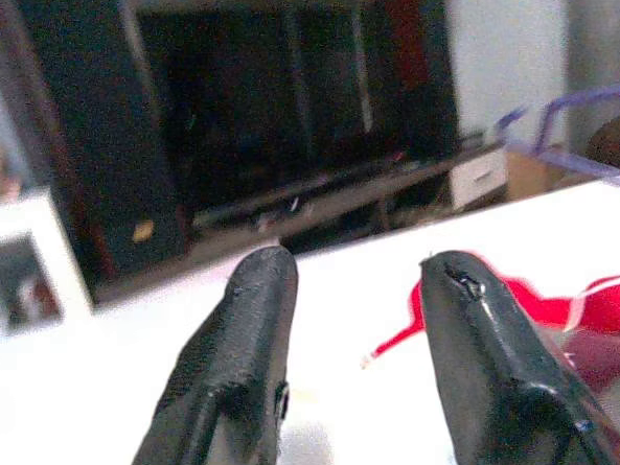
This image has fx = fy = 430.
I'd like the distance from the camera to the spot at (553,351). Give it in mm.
It's about 62 millimeters away.
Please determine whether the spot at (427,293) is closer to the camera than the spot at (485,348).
no
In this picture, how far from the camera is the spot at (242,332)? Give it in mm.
Estimated at 65 millimeters.
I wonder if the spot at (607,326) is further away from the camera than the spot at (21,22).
no
